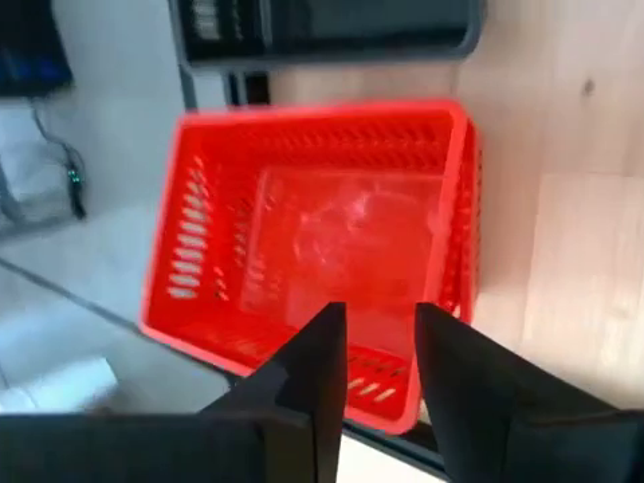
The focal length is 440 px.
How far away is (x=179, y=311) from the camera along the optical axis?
233mm

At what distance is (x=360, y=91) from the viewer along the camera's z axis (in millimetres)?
229

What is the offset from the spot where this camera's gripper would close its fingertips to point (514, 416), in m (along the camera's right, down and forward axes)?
(0.010, 0.004, -0.052)

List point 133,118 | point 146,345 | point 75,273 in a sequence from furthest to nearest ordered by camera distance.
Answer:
point 75,273, point 146,345, point 133,118

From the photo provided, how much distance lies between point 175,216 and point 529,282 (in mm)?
179

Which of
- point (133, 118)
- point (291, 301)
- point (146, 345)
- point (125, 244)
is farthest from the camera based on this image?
point (146, 345)

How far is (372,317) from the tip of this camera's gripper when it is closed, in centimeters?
11.5

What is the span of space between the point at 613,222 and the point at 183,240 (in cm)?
20.5

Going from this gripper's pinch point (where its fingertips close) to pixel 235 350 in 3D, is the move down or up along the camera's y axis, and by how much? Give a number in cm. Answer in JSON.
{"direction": "down", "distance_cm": 2.9}

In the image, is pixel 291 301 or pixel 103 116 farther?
pixel 103 116

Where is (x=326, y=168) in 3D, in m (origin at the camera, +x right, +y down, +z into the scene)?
(0.003, -0.038, 0.229)

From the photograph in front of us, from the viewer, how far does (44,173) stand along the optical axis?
232.5 centimetres

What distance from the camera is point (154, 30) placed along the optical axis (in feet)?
4.91

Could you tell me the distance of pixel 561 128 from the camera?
0.18 m

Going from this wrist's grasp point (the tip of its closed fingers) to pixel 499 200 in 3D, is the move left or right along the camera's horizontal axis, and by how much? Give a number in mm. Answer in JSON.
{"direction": "right", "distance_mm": 68}

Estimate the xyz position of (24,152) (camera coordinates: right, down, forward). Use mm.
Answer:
(-1577, -474, 2384)

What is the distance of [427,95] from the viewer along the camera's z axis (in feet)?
0.68

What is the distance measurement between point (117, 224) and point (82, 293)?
740 mm

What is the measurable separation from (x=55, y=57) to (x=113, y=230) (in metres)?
0.76

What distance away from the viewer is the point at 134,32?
1565 millimetres

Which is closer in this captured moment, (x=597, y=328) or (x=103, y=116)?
(x=597, y=328)

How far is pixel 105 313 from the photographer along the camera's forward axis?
246.6 cm

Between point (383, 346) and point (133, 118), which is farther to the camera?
point (133, 118)

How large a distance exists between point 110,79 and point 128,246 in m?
0.74

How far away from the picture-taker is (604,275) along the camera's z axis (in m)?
0.18

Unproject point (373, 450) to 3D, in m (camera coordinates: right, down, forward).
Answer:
(0.034, 0.137, 0.281)

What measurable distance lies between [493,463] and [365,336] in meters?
0.16
